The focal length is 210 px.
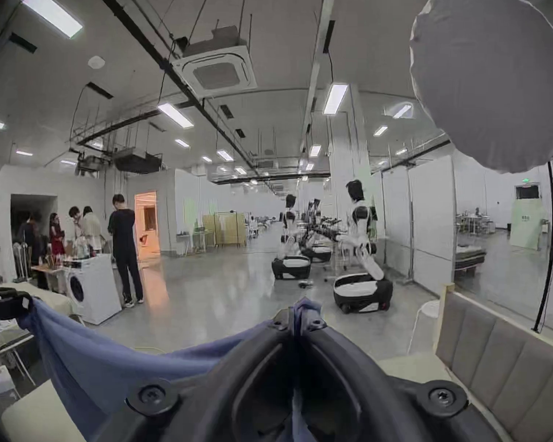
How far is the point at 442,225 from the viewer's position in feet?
6.380

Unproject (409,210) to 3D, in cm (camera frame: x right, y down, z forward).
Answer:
(202.7, -17.0, 273.5)

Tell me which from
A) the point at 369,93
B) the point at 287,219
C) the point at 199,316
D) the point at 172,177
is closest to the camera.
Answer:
the point at 199,316

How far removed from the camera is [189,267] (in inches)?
199.45

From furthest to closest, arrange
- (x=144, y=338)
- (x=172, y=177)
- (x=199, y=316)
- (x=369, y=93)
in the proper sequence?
(x=172, y=177), (x=369, y=93), (x=199, y=316), (x=144, y=338)

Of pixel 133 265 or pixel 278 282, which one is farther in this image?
pixel 278 282

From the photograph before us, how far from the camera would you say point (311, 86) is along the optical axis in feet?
13.635

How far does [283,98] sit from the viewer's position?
6.142 meters

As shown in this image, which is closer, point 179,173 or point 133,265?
point 133,265

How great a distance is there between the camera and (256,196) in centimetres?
793.9

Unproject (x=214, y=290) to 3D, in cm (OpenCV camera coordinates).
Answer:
(-110.0, 120.5, 342.0)

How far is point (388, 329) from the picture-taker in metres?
1.680

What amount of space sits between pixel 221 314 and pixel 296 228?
6.404 feet

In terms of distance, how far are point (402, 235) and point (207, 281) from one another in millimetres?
3727

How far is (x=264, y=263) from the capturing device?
5.073 meters

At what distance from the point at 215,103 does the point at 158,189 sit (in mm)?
3557

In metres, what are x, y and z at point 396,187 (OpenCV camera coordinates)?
(2.037, -0.578, 3.098)

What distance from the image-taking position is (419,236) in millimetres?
2486

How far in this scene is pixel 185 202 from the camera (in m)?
7.187

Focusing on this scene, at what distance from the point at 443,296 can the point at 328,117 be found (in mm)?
6033

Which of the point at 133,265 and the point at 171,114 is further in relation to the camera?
the point at 171,114

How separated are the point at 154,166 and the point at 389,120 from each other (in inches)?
357.89

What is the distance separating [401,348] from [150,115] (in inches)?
230.37
